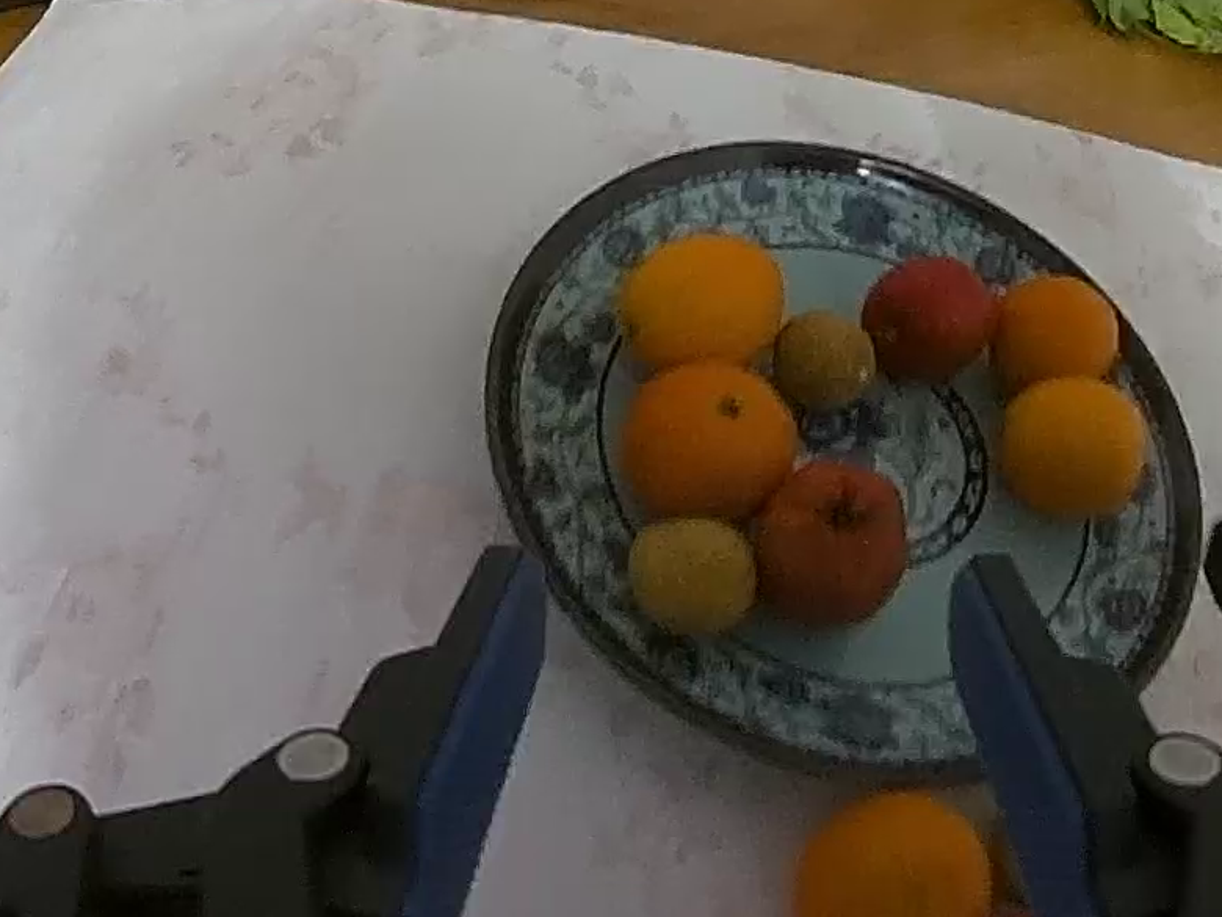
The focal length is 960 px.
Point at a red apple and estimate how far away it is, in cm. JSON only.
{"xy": [827, 538], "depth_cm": 17.4}
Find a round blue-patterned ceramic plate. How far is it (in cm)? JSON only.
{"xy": [862, 693], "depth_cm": 18.5}
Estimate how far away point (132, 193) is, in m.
0.225
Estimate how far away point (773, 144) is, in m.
0.267
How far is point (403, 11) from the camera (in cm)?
30.9
